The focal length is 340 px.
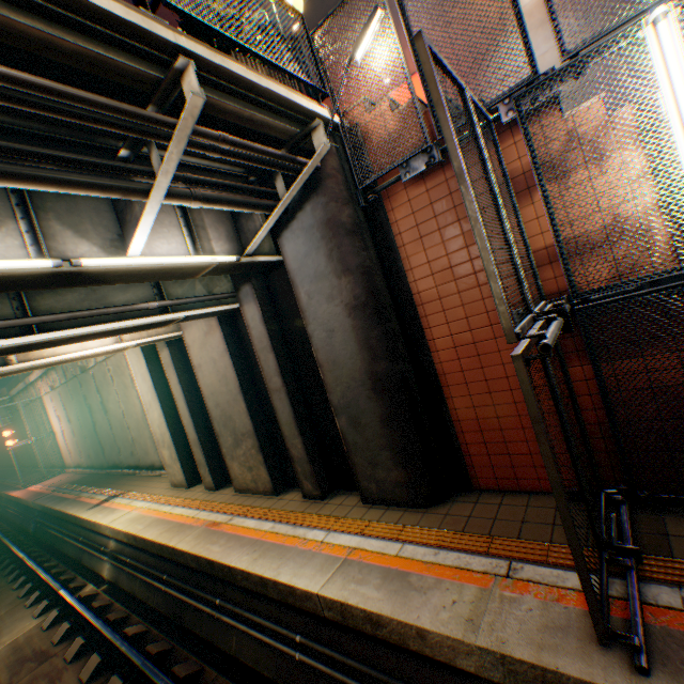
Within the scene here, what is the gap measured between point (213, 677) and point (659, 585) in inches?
229

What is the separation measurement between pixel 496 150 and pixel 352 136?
6.80 feet

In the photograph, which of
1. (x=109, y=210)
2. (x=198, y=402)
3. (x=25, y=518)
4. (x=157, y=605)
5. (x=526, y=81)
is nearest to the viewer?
(x=526, y=81)

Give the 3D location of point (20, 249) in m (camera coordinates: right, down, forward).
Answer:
(-3.39, -0.98, 3.61)

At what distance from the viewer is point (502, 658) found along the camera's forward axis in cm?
294

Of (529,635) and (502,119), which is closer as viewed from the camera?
(529,635)

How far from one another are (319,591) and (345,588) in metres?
0.36

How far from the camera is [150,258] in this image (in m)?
4.37

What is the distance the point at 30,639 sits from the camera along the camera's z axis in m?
7.36

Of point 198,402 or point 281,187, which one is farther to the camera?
point 198,402

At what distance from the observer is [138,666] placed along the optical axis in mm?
5438

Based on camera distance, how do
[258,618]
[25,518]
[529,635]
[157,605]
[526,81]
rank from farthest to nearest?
[25,518] > [157,605] > [258,618] > [526,81] > [529,635]

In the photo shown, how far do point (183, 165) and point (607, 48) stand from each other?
506 centimetres

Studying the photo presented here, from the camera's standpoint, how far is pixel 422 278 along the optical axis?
5.14 metres

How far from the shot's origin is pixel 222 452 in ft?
28.0

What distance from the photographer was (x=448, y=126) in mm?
2486

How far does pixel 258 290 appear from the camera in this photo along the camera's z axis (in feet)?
21.6

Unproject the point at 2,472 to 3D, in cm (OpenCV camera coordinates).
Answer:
(-3324, 1282, 3350)

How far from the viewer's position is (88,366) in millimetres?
15188

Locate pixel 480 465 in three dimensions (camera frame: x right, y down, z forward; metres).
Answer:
(2.12, 1.89, 5.25)

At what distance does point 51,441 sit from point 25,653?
2007 centimetres

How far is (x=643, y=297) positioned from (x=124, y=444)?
17465 mm

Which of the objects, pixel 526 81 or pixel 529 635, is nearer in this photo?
pixel 529 635
